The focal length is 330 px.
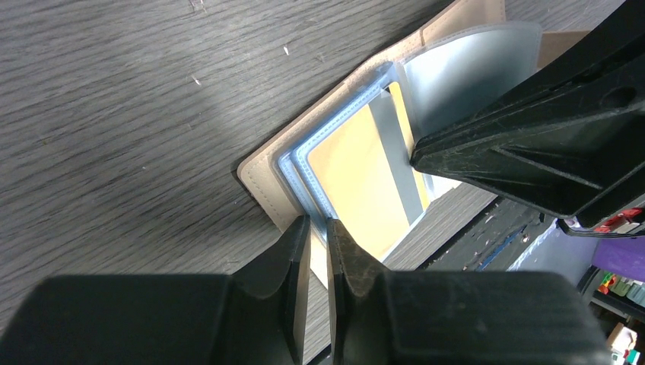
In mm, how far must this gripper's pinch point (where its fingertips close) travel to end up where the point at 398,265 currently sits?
97

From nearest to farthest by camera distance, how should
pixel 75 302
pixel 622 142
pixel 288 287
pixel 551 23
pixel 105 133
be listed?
pixel 75 302 < pixel 288 287 < pixel 105 133 < pixel 622 142 < pixel 551 23

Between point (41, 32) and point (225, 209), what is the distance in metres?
0.075

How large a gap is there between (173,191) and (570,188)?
175 millimetres

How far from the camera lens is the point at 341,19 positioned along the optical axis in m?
0.129

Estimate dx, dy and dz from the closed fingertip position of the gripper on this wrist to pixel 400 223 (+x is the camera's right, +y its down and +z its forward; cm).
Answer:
(4.6, 0.4, 3.3)

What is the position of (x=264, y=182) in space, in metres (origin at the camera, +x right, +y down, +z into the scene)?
(-0.023, 0.000, 0.131)

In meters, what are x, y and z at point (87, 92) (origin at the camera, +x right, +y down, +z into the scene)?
(-0.065, -0.025, 0.090)

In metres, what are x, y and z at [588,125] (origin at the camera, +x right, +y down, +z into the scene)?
(0.108, -0.023, 0.133)

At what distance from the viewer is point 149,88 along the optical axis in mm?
99

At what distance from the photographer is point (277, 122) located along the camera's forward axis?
0.422 ft

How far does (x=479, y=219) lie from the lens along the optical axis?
27.4 cm

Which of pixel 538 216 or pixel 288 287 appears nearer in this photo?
pixel 288 287

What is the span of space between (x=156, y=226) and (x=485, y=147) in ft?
0.455

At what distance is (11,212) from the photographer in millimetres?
90

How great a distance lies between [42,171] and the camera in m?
0.091

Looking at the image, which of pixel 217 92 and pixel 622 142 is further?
pixel 622 142

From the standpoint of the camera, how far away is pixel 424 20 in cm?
15.6

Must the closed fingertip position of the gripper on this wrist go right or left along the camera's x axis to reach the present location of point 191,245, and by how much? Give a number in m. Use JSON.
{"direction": "left", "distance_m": 0.047}

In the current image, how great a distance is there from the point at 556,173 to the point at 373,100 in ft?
0.289

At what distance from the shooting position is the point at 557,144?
141mm

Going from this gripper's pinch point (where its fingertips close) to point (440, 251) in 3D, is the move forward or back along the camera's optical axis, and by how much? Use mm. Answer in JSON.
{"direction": "forward", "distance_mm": 104}

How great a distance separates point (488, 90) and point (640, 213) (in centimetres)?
8.5

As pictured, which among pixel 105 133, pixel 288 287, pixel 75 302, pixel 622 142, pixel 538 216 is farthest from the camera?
pixel 538 216

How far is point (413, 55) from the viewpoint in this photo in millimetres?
151

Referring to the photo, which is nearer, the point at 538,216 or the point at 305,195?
the point at 305,195

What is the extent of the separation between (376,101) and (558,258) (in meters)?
0.486
